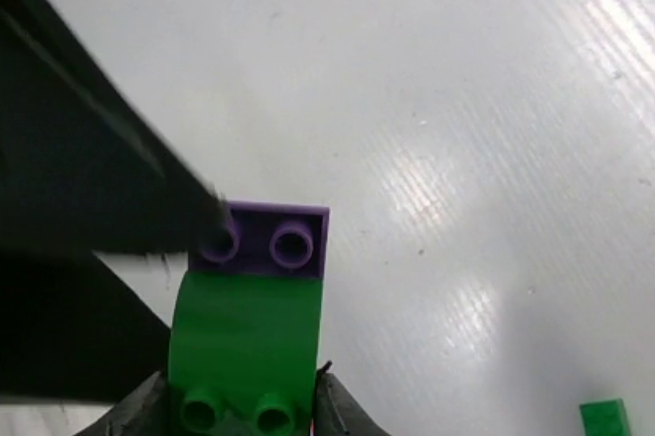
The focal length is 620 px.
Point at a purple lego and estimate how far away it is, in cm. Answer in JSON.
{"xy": [264, 240], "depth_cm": 13.7}
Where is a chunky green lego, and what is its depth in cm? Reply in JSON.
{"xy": [605, 421], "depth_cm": 26.5}
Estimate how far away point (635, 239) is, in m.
0.266
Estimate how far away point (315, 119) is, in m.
0.393
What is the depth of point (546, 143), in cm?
29.4
